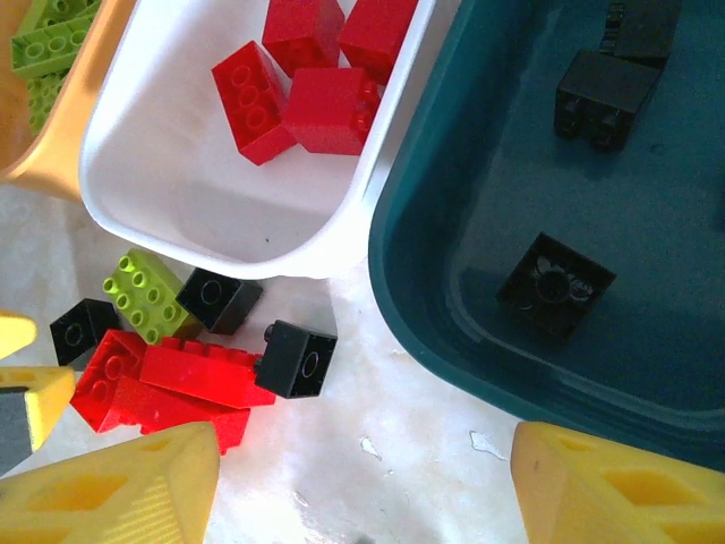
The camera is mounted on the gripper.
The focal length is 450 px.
The end effector points straight at the dark teal tray at pixel (x=484, y=178) after shifting 0.057 m right and 0.023 m up.
The gap from the gripper tips to the shallow orange-yellow plastic tray at pixel (x=41, y=163) is around 0.257 m.
Along the gripper's pointing direction, the dark teal tray at pixel (x=484, y=178) lies ahead of the fingertips by 0.141 m.
Distance from the claw tips to the lime green studded plastic brick at pixel (x=142, y=288) is estimated at 0.205 m.
